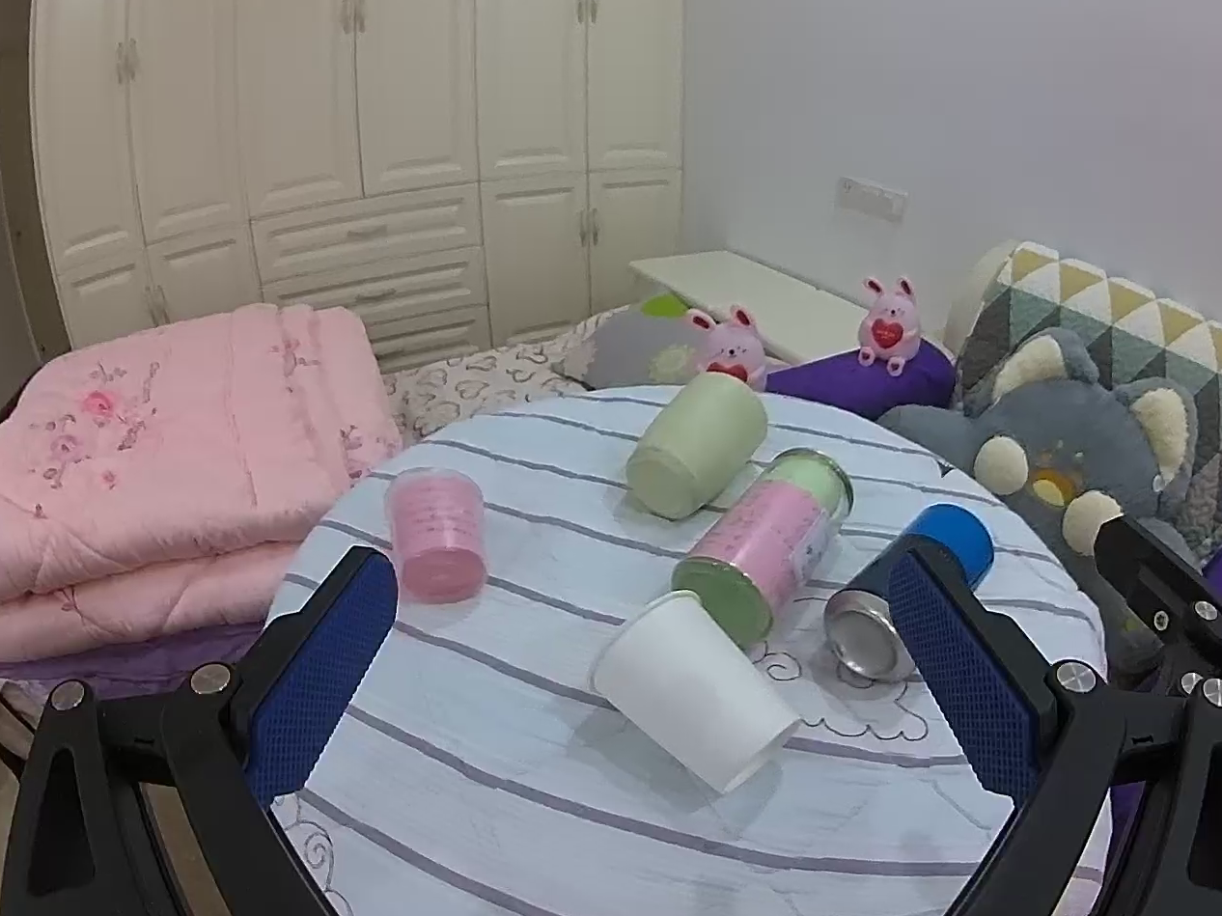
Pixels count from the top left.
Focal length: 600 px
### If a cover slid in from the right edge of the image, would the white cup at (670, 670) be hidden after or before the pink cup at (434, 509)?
before

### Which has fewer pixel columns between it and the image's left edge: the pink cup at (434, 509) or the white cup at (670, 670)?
the pink cup

